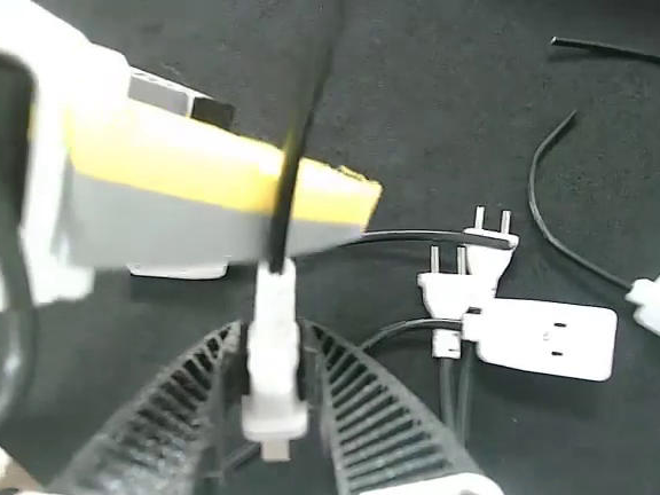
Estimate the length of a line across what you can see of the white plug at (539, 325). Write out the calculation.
Actual size ≈ 2.9 cm
Edges: (534, 372), (543, 301)
Size in pixels = sqrt((543 - 534)^2 + (372 - 301)^2) = 72 px
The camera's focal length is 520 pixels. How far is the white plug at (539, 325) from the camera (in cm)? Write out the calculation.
Depth = focal length * actual size / size in pixels = 520 * 2.9 / 72 = 20.9 cm
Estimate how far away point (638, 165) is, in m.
0.267
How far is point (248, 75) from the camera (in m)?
0.317
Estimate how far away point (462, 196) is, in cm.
26.7
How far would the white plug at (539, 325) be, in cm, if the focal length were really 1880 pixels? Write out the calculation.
Depth = focal length * actual size / size in pixels = 1880 * 2.9 / 72 = 75.7 cm
